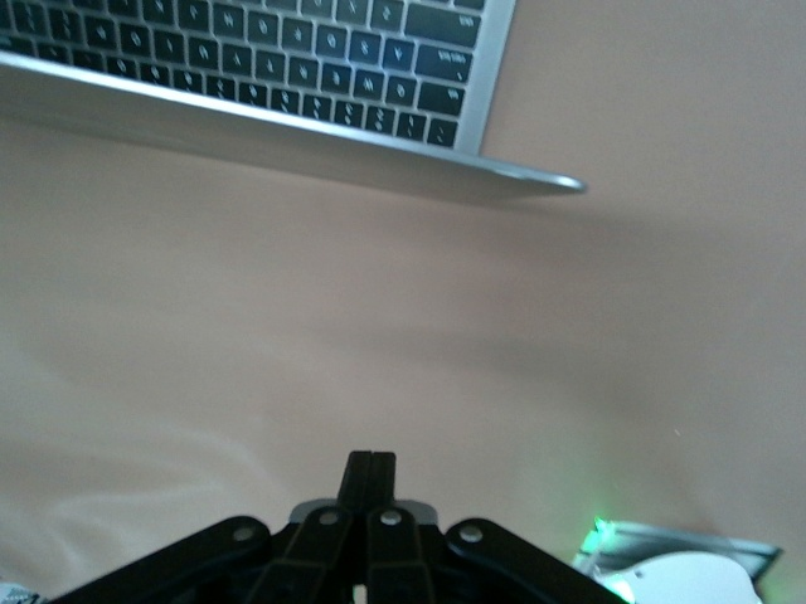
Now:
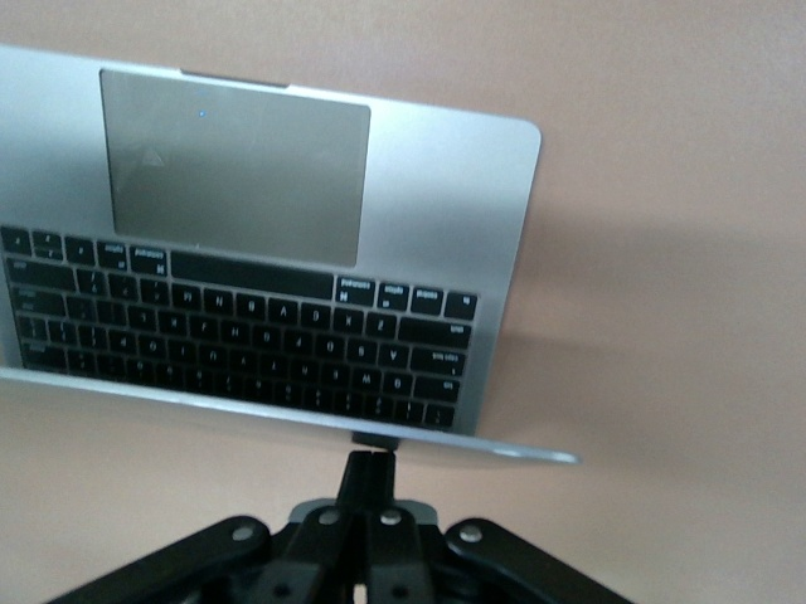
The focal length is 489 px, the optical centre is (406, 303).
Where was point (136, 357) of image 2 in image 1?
[117, 55]
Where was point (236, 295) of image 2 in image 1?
out of view
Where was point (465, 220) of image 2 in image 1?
out of view
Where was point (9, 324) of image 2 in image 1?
out of view
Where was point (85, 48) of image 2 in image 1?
out of view
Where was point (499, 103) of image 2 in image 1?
out of view
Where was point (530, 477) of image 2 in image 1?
[528, 217]
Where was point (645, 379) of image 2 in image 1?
[651, 98]
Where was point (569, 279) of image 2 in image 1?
out of view
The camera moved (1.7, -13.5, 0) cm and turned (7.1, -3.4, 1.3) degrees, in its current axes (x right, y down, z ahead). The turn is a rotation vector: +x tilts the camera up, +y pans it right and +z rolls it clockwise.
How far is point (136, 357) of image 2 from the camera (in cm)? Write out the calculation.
In image 1: (117, 55)
Lens distortion: small
Without the rotation = (117, 55) rotated by (-7.1, 3.4, -1.3) degrees = (164, 139)
Disparity in y = 139 − 357 = -218 px
Pixels from centre = 139 − 303 = -164 px
Depth = (focal length × move down − pixels from centre × move ahead) / disparity = (489 × (-13.5) − (-164) × 0) / (-218) = (-6601.5 − 0) / (-218) = -6601.5 / (-218) = 30.3 cm
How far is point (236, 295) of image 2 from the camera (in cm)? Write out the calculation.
In image 1: out of view, so can't triangulate
Depth ≈ 27.8 cm
